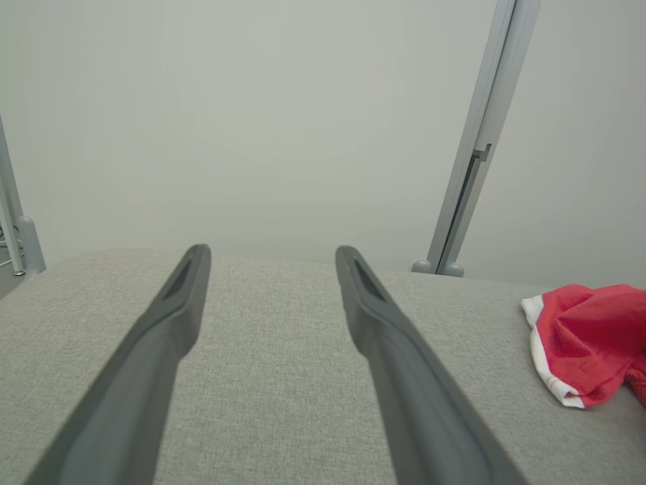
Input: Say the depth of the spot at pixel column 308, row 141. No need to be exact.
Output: 67 centimeters
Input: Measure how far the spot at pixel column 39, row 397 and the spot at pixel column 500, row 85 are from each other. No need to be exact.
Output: 78 centimeters
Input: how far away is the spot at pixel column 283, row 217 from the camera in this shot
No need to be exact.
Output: 74 centimeters
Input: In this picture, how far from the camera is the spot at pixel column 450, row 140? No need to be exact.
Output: 67 centimeters
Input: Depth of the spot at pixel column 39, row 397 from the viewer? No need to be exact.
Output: 22 centimeters
